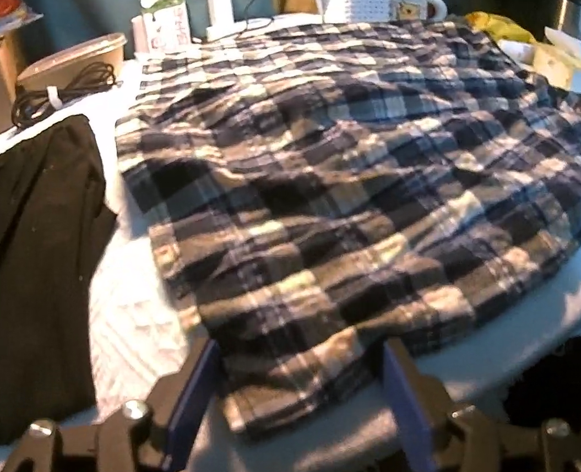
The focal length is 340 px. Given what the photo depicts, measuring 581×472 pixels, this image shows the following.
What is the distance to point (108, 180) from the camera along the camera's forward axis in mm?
208

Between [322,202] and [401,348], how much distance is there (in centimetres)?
8.5

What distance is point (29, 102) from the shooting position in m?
0.305

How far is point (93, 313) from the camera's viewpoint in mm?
136

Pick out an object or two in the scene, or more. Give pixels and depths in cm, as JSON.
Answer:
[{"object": "plaid pants", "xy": [353, 171], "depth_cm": 18.3}, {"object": "white-covered table", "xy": [134, 325], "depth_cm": 13.2}]

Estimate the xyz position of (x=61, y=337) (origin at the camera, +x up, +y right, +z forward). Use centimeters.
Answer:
(-4.3, -10.3, 12.1)

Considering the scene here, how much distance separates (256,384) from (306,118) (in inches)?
6.77

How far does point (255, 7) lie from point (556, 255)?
0.575m

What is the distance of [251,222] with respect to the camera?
0.164 meters

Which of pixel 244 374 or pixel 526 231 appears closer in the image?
pixel 244 374

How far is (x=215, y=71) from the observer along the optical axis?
1.097ft

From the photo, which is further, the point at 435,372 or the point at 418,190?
the point at 418,190

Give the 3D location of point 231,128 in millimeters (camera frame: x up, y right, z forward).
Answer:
(73, -40, 220)

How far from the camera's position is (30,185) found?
0.584 ft

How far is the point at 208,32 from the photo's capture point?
0.467 meters

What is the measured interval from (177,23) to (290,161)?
1.261ft

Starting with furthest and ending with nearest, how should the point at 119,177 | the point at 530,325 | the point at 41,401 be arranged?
1. the point at 119,177
2. the point at 530,325
3. the point at 41,401

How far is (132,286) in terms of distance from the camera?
14.7 centimetres
